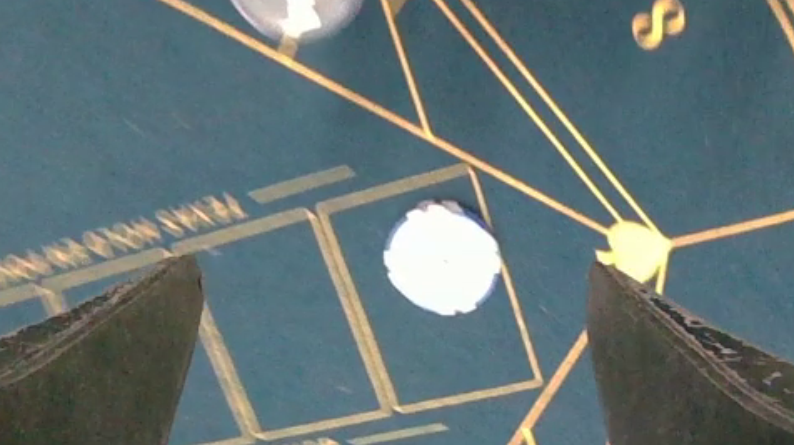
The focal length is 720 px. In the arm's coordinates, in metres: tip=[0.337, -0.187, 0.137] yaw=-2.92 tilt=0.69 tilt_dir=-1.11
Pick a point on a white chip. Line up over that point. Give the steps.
White chip: pixel (444, 254)
Where the gripper would land: (467, 173)
Offset right in the picture ≈ -0.008 m
Offset up in the picture ≈ -0.030 m
Picture right, in the arm's axes = (cos(yaw), sin(yaw)) = (cos(-2.92), sin(-2.92)) = (-0.976, -0.220)
Picture up, in the arm's axes = (-sin(yaw), cos(yaw)) = (0.220, -0.976)
Move = offset right × picture right + offset up × picture up = -0.008 × (-0.976, -0.220) + (-0.030) × (0.220, -0.976) = (0.001, 0.031) m
Target = tip + move = (0.337, -0.187) + (0.001, 0.031) = (0.338, -0.156) m
Distance to move = √(0.001² + 0.031²) = 0.031 m
Lined up already (within 0.02 m)? 0.031 ≥ 0.02, so no
